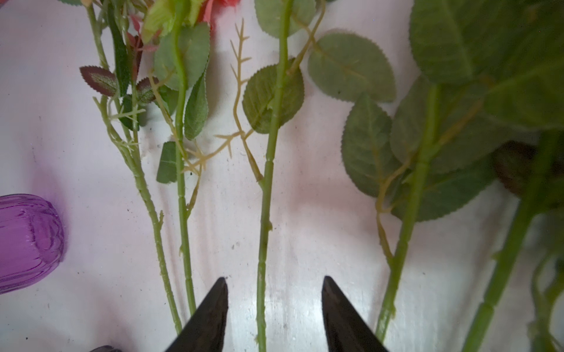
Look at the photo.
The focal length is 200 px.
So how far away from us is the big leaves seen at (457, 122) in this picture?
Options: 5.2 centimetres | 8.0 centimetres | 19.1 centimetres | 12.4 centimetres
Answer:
8.0 centimetres
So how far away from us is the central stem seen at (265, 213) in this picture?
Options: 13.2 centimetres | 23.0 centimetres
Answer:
13.2 centimetres
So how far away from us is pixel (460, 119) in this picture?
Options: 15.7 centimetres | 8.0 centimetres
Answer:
8.0 centimetres
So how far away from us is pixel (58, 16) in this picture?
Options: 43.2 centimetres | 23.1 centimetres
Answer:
23.1 centimetres
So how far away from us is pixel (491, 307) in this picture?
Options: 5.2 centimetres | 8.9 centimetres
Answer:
8.9 centimetres
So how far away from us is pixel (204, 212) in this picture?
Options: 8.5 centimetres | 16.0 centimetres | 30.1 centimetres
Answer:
16.0 centimetres
